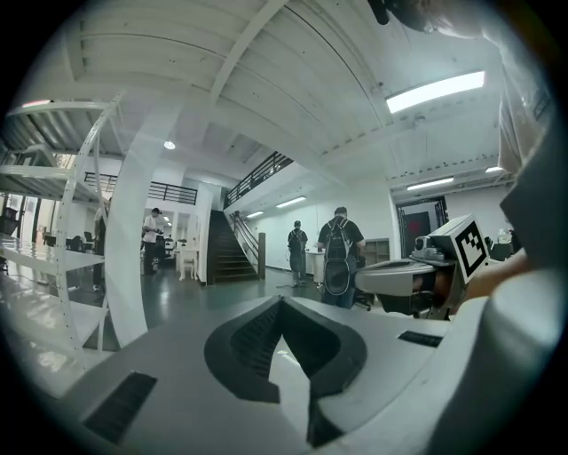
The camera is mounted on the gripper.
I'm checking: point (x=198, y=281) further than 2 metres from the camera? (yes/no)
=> yes
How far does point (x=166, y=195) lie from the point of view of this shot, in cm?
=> That's 512.0 centimetres.
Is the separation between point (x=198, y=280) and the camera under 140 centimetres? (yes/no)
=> no
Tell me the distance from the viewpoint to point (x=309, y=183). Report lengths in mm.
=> It's 3576 millimetres away.
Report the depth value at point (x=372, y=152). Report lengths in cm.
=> Point (x=372, y=152) sits about 207.4 centimetres away.
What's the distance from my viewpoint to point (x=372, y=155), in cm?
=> Somewhere near 215.3 centimetres.
